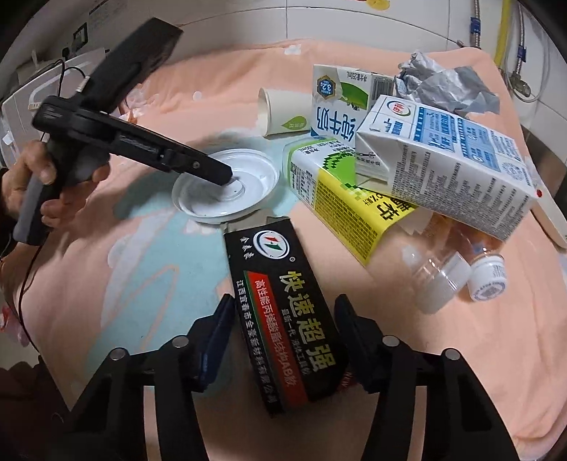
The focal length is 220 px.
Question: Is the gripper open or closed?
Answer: It is open.

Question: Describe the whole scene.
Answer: A surface covered with a peach cloth with pale blue patches holds a black package, a round white lid-like object, and a pile of boxes, clear containers and crumpled silver material. The dark fingers of a gripper reach in from the bottom, and a person's hand holds another black tool on the left. White surfaces and some hanging cables or hoses can be seen in the background.

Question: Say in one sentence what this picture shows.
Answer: A black package with a red stripe lies on a peach-coloured cloth in front of a gripper, with several boxes and a crumpled silver wrapper behind it and a hand holding a black tool on the left.

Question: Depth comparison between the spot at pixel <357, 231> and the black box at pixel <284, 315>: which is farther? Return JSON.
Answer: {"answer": "spot at pixel <357, 231>"}

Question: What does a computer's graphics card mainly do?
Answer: It processes and produces the images shown on the screen.

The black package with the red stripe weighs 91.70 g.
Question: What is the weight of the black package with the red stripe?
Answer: The black package weighs 91.70 g.

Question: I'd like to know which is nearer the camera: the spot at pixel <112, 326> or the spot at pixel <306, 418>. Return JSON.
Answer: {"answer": "spot at pixel <306, 418>"}

